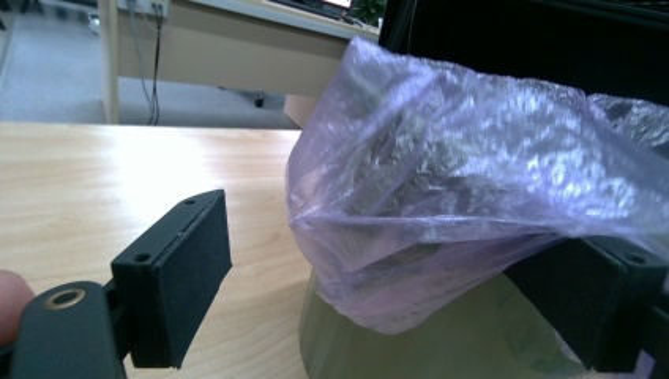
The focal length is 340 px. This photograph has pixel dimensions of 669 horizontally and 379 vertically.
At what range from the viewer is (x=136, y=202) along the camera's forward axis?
33.0cm

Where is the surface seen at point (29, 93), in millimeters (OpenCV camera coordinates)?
(-1502, -471, 1671)

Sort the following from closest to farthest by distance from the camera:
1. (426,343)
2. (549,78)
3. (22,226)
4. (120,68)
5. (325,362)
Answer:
(426,343)
(325,362)
(22,226)
(549,78)
(120,68)

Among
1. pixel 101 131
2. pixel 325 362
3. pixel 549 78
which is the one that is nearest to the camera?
pixel 325 362

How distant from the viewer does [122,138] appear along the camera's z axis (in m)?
0.417

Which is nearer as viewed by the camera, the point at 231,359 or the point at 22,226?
the point at 231,359

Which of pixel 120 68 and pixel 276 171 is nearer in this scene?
pixel 276 171

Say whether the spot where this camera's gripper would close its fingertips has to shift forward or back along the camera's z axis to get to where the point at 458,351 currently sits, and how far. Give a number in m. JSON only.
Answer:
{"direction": "forward", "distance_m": 0.026}

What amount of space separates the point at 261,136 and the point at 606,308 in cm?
51.4

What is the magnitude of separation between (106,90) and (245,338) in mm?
1724

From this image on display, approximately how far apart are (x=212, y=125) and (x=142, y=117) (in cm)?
36.9

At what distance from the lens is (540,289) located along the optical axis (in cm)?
8.1

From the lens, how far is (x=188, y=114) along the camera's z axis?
202.9cm

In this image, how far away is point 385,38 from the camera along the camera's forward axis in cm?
159.4

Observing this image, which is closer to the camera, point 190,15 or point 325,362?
point 325,362

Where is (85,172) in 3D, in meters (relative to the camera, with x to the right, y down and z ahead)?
(-0.253, -0.017, 0.345)

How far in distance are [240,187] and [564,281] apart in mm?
371

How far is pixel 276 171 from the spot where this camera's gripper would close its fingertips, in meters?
0.362

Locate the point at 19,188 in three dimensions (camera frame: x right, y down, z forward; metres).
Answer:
(-0.280, -0.001, 0.302)

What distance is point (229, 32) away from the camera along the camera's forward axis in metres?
1.527

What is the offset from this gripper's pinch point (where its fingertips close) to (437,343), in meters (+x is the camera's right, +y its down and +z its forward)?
(0.035, 0.059, 0.034)

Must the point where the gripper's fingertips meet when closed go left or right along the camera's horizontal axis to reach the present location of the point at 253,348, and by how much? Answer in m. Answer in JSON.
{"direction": "left", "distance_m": 0.068}

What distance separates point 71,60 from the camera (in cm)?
214.3

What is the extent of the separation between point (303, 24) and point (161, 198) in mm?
1580

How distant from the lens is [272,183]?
432 millimetres

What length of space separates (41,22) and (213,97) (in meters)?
1.463

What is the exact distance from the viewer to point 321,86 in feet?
6.516
